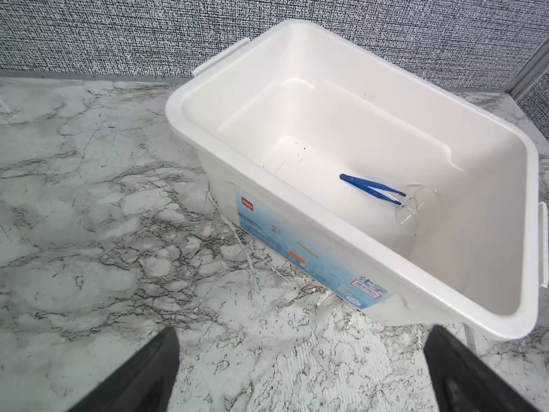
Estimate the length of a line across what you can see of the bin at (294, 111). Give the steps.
True span ≈ 35.2 cm
Edges: (180, 87), (547, 276)
Span in pixels = √((547 - 180)² + (276 - 87)²) = 413 px
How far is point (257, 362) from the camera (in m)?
0.281
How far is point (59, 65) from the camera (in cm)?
46.5
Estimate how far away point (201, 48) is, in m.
0.496
